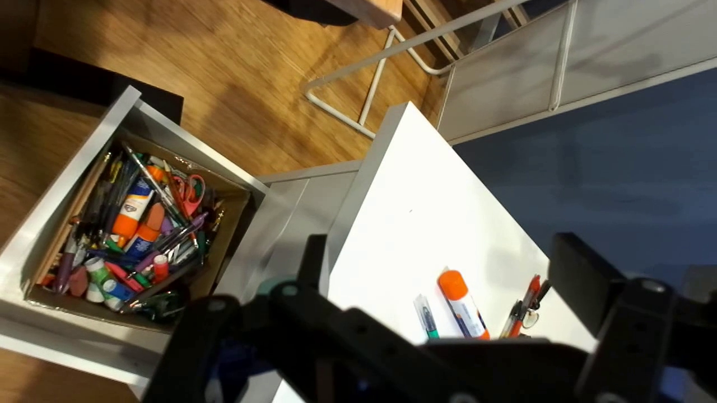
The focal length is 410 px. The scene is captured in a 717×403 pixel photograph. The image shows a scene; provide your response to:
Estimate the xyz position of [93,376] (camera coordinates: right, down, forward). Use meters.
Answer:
(-0.580, 0.374, 0.893)

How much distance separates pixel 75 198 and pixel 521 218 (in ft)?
3.58

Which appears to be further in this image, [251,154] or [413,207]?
[251,154]

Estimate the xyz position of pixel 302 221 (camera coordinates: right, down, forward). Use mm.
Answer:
(-75, 23, 528)

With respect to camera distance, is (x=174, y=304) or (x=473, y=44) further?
(x=473, y=44)

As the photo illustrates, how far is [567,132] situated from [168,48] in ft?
3.73

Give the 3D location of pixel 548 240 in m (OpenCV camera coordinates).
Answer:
(0.513, 0.100, 1.123)

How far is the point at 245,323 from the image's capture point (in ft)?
0.36

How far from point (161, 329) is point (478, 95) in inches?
45.91

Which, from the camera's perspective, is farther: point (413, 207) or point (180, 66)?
point (180, 66)

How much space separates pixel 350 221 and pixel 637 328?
0.33 m

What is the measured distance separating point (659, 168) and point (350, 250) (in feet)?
3.08

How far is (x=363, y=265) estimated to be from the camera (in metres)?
0.41

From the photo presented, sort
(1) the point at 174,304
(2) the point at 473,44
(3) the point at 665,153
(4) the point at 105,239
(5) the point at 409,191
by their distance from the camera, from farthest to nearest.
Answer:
(2) the point at 473,44 > (3) the point at 665,153 > (1) the point at 174,304 > (4) the point at 105,239 > (5) the point at 409,191

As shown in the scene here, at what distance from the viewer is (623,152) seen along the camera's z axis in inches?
42.18

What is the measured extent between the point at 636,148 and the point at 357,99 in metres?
0.85

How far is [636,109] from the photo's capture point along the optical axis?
3.607 feet

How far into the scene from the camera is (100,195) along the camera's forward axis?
553 millimetres

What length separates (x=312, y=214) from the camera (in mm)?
518

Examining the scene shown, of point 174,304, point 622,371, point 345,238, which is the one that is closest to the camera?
point 622,371

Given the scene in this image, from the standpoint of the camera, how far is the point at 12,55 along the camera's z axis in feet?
2.23

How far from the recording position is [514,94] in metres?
1.23

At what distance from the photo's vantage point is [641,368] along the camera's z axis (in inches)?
3.07
